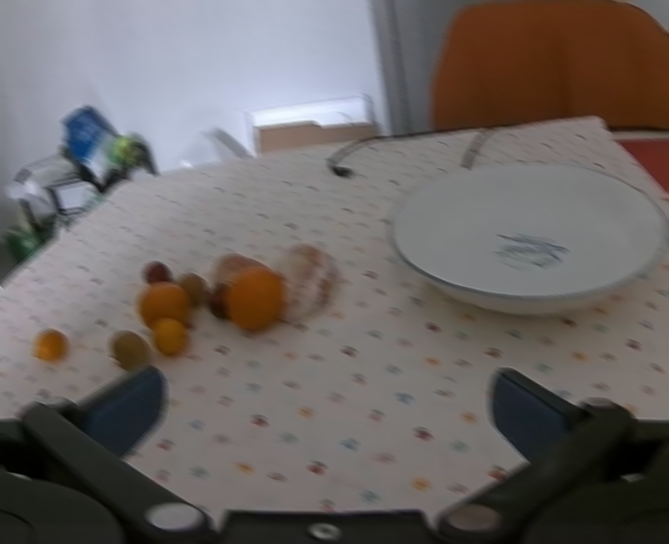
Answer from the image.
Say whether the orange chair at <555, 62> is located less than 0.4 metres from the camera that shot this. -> No
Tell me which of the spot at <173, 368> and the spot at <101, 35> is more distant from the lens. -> The spot at <101, 35>
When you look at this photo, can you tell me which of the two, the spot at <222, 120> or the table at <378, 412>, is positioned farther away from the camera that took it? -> The spot at <222, 120>
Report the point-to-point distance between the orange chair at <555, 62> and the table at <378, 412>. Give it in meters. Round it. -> 0.7 metres
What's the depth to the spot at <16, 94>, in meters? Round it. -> 1.9 metres
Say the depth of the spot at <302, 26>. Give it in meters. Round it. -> 1.6 metres
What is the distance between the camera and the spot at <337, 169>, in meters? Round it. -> 0.6 metres
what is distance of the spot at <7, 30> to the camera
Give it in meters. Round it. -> 1.7 metres
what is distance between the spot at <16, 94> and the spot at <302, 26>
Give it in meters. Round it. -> 1.3 metres
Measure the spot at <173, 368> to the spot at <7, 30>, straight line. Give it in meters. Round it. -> 2.2 metres
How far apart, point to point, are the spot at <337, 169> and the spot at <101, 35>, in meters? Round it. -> 1.7 metres
